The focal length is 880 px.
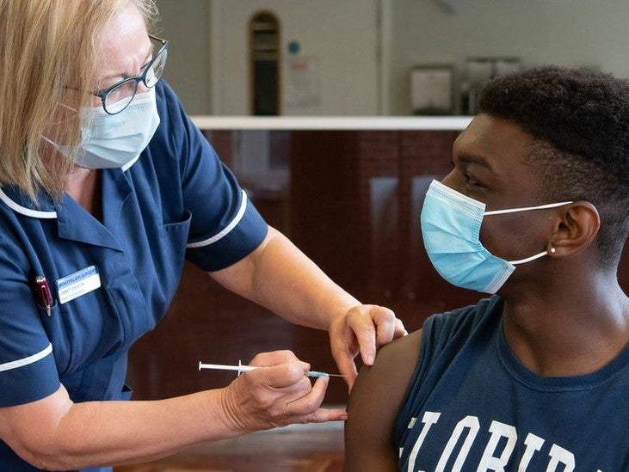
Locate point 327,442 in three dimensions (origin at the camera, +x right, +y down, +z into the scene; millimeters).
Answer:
(52, 837, 3566)

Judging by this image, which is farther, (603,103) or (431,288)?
(431,288)

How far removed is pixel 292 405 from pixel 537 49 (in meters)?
5.28

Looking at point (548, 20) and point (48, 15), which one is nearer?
point (48, 15)

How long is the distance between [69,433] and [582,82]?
3.11ft

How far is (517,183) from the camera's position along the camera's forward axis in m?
1.26

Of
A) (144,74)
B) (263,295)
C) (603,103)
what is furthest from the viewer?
(263,295)

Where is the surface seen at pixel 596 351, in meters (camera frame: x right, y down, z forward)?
(0.41, 0.17, 1.27)

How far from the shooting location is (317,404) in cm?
140

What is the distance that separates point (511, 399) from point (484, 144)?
377mm

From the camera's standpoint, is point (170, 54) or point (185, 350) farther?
point (170, 54)

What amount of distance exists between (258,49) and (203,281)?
3.04 metres

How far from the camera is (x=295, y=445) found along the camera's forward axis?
356cm

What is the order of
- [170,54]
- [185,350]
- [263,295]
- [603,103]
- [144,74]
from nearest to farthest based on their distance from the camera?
[603,103] < [144,74] < [263,295] < [185,350] < [170,54]

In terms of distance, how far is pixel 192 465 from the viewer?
3.39m

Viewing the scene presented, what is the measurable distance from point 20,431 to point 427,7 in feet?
17.2

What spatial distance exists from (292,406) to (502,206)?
0.45m

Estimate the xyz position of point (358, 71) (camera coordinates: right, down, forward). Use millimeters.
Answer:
(305, -1142, 6113)

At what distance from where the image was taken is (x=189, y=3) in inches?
239

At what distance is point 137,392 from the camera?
3512 millimetres

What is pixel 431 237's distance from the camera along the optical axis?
55.2 inches

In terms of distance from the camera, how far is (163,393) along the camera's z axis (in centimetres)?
352

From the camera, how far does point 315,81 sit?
6.11 metres
